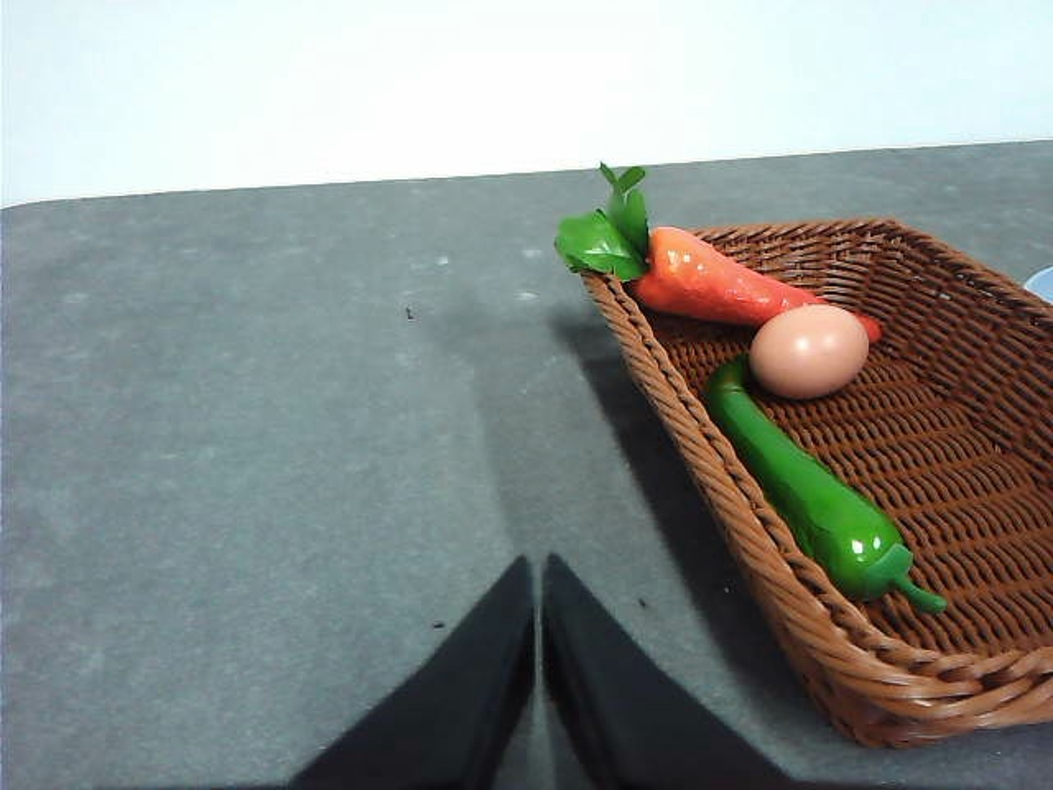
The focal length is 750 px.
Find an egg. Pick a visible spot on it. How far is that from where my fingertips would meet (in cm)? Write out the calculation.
Where the fingertips would meet: pixel (545, 575), depth ≈ 12.3 cm
Egg: pixel (810, 349), depth ≈ 35.2 cm
Forward = object depth - fingertip depth = 35.2 - 12.3 = 22.9 cm
Right of the fingertips ≈ 12.6 cm
Down from the fingertips ≈ -5.1 cm
Straight-line distance = sqrt(forward^2 + right^2 + down^2) = sqrt(22.9^2 + 12.6^2 + (-5.1)^2) = 26.6 cm
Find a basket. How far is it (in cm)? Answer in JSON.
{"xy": [941, 428], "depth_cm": 36.0}
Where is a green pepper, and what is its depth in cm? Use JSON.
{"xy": [843, 530], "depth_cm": 25.8}
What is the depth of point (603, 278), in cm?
37.1
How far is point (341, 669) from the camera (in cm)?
26.2
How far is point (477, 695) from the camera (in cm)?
8.0
